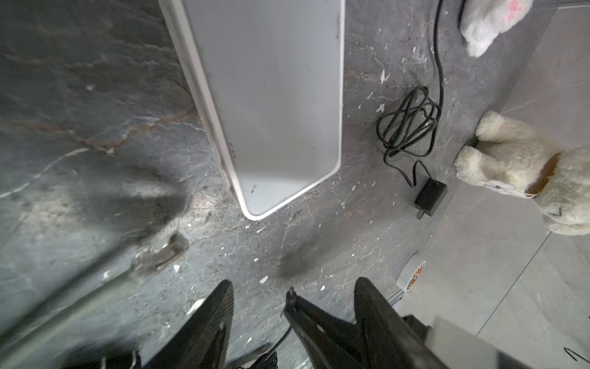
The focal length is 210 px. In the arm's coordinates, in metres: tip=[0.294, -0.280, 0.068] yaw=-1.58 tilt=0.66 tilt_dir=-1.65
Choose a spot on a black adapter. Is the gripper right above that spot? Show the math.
Black adapter: pixel (433, 192)
Where the gripper would land: (238, 224)
Offset right in the image ≈ 0.315 m
Offset up in the image ≈ -0.096 m, after correcting for the viewing angle (in raw pixels, the point is above the landing spot)
Image right, in the arm's axes = (cos(yaw), sin(yaw)) = (cos(-1.58), sin(-1.58)) = (-0.009, -1.000)
Image up, in the arm's axes = (-sin(yaw), cos(yaw)) = (1.000, -0.009)
Move = offset right × image right + offset up × image up = 0.315 × (-0.009, -1.000) + (-0.096) × (1.000, -0.009) = (-0.099, -0.314) m
New position = tip + move = (0.294, -0.280) + (-0.099, -0.314) = (0.195, -0.594) m
Distance to move = √((-0.099)² + (-0.314)²) = 0.329 m
Lined up (within 0.02 m)? 0.329 ≥ 0.02, so no
